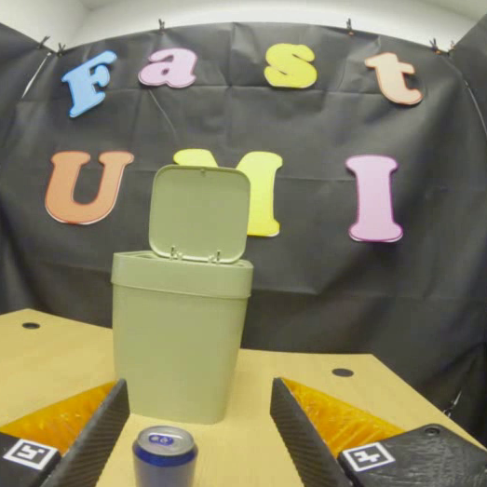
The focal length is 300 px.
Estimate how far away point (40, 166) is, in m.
0.949
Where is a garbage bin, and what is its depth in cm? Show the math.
Pixel: (181, 339)
Opposite edges: (112, 285), (248, 300)
Size in pixels = √((248 − 112)² + (300 − 285)²) = 137 px
Actual size ≈ 18.9 cm
Depth = focal length × actual size / size in pixels = 300 × 18.9 / 137 = 41.4 cm
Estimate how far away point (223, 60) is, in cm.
90.2
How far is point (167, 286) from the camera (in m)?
0.392
